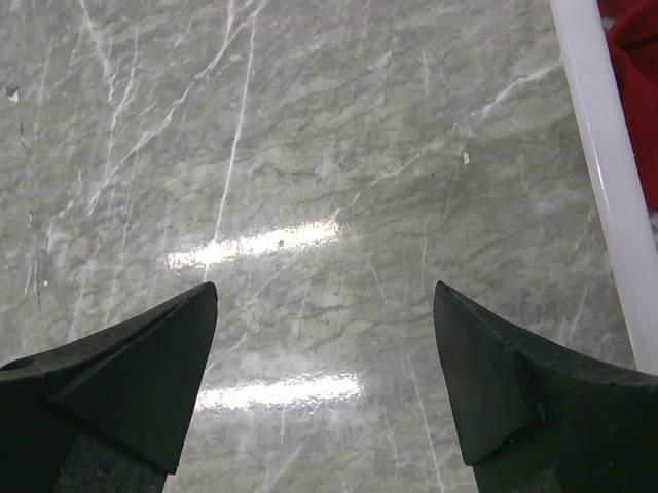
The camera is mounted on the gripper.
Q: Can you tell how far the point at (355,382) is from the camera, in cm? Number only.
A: 25.5
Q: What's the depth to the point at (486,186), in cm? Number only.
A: 24.1
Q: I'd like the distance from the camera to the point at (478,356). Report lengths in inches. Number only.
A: 4.0
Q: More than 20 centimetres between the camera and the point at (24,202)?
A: yes
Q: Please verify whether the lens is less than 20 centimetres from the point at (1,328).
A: no
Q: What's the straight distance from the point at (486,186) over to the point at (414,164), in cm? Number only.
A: 4.5
